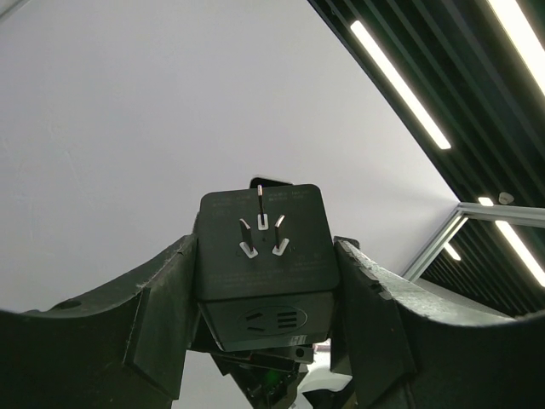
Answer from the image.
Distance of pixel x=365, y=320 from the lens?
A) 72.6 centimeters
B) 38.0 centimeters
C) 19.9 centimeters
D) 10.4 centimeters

D

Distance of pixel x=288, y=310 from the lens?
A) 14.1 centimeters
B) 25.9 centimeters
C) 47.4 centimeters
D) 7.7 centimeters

A

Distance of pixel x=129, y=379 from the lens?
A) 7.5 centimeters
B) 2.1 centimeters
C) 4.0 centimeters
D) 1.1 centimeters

A

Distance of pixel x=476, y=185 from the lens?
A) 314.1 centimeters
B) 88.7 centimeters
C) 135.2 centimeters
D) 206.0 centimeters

A

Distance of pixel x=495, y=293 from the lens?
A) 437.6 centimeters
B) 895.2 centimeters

A

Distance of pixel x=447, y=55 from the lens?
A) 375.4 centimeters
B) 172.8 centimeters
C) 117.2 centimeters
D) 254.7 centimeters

D

